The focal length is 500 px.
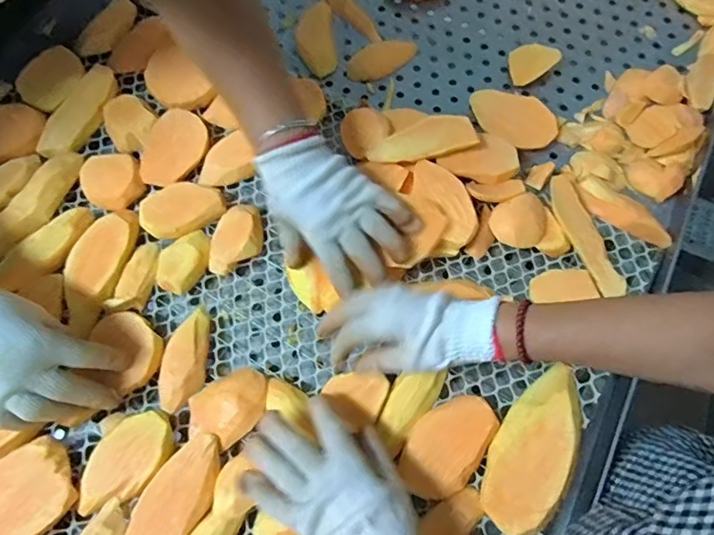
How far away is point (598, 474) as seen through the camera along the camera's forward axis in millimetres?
461

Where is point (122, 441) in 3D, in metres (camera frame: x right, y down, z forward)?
(-0.216, 0.161, 0.477)

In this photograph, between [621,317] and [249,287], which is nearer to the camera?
[621,317]

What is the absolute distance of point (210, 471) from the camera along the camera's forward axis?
0.47 meters

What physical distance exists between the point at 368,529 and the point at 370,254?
0.25 m

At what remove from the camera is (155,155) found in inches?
24.38

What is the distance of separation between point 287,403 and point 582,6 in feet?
2.23

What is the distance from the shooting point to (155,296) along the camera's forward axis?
0.57 metres

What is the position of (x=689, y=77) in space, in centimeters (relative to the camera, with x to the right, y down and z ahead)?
(43.1, -24.6, 62.1)

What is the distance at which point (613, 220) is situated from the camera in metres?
0.56

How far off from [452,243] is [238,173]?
0.27 m

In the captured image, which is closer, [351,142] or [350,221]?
[350,221]

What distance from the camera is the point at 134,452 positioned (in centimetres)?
47.4

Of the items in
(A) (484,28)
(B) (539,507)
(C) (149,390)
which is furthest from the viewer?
(A) (484,28)

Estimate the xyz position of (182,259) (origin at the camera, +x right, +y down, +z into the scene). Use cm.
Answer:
(-18.9, -0.9, 55.8)

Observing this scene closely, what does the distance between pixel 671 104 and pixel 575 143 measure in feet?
0.44

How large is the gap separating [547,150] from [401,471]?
1.396 feet

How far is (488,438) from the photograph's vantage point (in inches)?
18.67

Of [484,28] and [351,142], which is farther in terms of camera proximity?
[484,28]

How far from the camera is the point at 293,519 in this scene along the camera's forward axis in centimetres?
40.8

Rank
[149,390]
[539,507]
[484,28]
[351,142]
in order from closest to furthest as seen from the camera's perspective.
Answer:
[539,507], [149,390], [351,142], [484,28]

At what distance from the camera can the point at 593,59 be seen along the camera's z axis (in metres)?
0.67

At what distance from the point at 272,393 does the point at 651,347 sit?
0.34 metres
